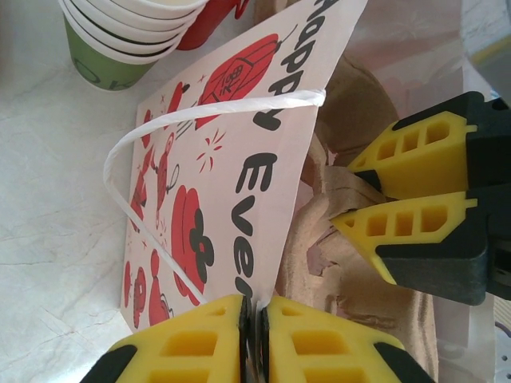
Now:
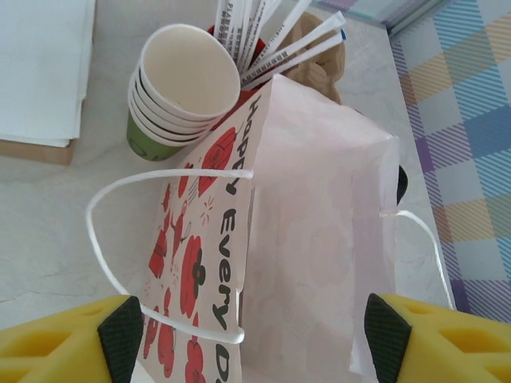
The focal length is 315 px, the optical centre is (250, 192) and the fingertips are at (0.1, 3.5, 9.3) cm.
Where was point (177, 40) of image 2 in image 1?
out of view
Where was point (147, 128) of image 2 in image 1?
[96, 41]
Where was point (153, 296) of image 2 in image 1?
[136, 254]
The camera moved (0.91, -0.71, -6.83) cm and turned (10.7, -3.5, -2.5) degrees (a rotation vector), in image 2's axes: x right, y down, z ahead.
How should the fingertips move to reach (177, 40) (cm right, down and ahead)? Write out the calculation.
Same point in image 1: out of view, so can't triangulate
Depth by eye ≈ 28.0 cm
Right of the camera ≈ -6.6 cm
Down from the camera ≈ -13.7 cm
Offset = (right, down, depth) − fingertips = (-6.6, -13.7, 28.0) − (0.1, 3.5, 9.3) = (-6.7, -17.2, 18.7) cm
Between the fingers? no
